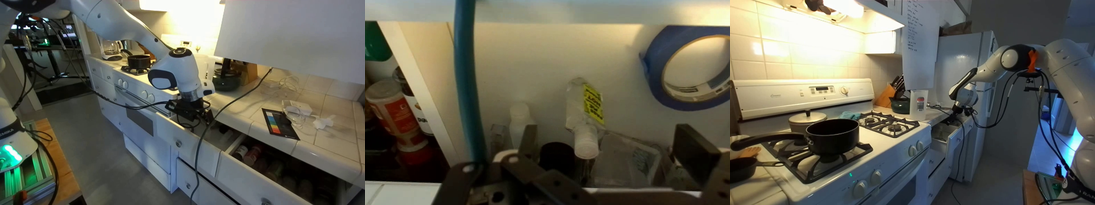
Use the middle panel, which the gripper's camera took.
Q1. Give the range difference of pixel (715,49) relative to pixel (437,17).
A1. About 0.129 metres.

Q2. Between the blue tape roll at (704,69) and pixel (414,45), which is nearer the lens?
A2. Pixel (414,45).

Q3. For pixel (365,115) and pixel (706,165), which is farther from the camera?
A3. Pixel (365,115).

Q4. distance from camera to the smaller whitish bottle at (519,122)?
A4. About 0.313 metres.

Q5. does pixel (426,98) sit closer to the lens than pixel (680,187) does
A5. Yep.

